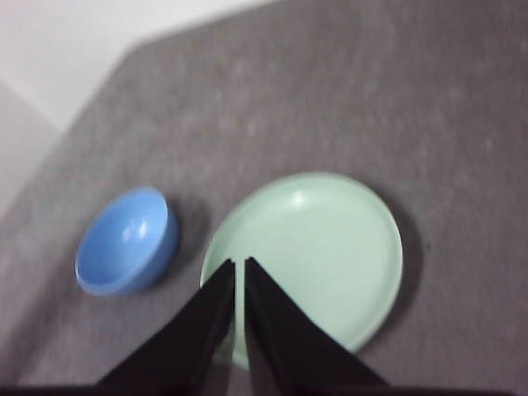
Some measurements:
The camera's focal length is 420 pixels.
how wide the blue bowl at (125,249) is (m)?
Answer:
0.134 metres.
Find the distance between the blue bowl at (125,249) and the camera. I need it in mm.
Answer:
544 millimetres.
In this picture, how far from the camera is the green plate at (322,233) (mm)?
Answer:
421 millimetres.
